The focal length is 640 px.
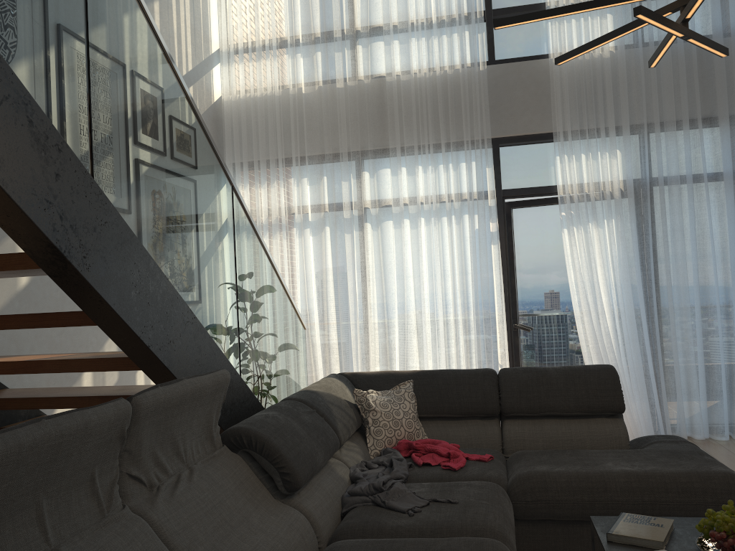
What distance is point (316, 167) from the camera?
213 inches

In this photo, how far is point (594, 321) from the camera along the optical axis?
15.9 feet

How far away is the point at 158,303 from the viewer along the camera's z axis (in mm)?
2123

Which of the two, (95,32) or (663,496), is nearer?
(95,32)

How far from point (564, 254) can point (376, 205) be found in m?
1.57

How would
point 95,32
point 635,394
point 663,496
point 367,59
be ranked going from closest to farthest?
point 95,32
point 663,496
point 635,394
point 367,59

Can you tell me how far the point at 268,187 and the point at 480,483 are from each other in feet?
11.6

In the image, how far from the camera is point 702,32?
501 cm

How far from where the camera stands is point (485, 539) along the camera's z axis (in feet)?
6.75

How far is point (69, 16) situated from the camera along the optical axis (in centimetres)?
181

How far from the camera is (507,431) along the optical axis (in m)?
3.42

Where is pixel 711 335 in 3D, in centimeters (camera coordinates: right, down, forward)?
(259, 45, 479)

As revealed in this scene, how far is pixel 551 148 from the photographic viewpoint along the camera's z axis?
5.35 meters

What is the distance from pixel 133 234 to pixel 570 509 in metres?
2.06

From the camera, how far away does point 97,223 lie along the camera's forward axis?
182 cm

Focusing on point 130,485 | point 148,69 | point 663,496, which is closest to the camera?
point 130,485

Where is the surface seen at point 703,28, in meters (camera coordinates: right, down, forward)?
(2.64, -1.94, 5.01)

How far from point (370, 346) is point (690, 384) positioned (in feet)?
8.13

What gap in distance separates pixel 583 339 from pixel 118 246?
379 cm

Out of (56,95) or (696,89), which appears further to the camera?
(696,89)

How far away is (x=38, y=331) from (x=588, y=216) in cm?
387

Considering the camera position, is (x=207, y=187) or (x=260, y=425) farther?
(x=207, y=187)

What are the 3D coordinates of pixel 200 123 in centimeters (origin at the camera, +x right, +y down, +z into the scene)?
(-69, -63, 262)
